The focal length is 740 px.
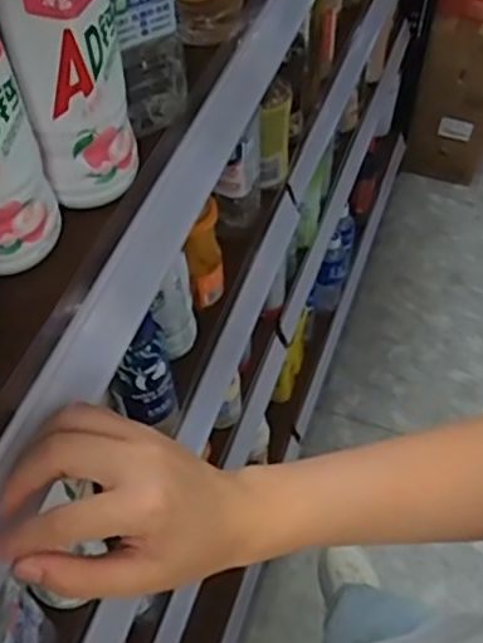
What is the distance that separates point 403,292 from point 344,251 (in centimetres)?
42.9

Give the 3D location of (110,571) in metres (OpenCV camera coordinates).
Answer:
(-0.060, 0.114, 0.335)

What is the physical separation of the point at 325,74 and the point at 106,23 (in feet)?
2.292

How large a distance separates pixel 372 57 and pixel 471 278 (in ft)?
2.169

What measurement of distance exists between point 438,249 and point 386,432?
1.925ft

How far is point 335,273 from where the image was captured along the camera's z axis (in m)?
1.491

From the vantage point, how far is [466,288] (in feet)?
6.129

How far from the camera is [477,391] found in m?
1.704

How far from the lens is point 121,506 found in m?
0.327

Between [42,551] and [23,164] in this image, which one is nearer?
[42,551]

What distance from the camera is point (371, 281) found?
186.6 cm

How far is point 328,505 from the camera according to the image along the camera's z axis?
0.388 meters

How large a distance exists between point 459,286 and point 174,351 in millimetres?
1311

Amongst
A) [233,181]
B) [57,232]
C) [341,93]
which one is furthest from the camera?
[341,93]

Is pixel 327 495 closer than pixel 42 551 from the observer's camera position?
No

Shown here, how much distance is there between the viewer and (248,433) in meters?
1.231

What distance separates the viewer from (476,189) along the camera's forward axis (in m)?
2.074

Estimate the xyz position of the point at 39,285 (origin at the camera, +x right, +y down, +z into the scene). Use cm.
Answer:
(-11.8, -2.1, 42.6)

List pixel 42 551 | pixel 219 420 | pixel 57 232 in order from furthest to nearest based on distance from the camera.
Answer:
pixel 219 420 → pixel 57 232 → pixel 42 551

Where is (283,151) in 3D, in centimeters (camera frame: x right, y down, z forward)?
(4.9, -19.7, 85.7)

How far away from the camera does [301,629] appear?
135.5 cm

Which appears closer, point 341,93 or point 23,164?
point 23,164

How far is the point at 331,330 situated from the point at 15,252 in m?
1.284
